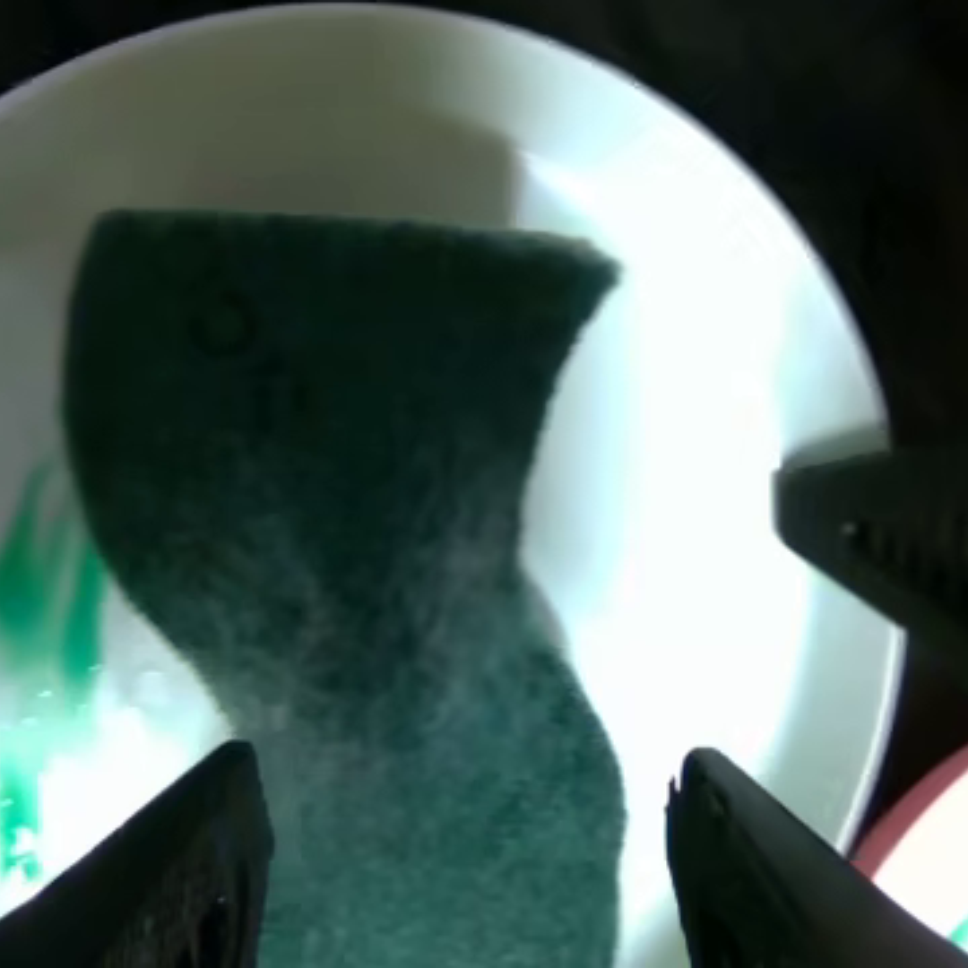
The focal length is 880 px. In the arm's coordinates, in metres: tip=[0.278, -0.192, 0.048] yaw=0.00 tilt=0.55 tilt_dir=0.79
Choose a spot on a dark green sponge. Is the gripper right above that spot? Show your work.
Dark green sponge: pixel (332, 541)
Going straight down, the gripper lands at: (327, 661)
Error right in the picture ~ 0.001 m
Error up in the picture ~ 0.020 m
Picture right, in the arm's axes = (cos(yaw), sin(yaw)) = (cos(0.00), sin(0.00)) = (1.000, 0.000)
Picture up, in the arm's axes = (-sin(yaw), cos(yaw)) = (0.000, 1.000)
Move = error right * picture right + error up * picture up = 0.001 * (1.000, 0.000) + 0.020 * (0.000, 1.000) = (0.001, 0.020) m
Target = tip + move = (0.278, -0.192) + (0.001, 0.020) = (0.279, -0.172) m
Length of the move = sqrt(0.001**2 + 0.020**2) = 0.02002 m
Lined up (within 0.02 m)? 0.02002 >= 0.02, so no
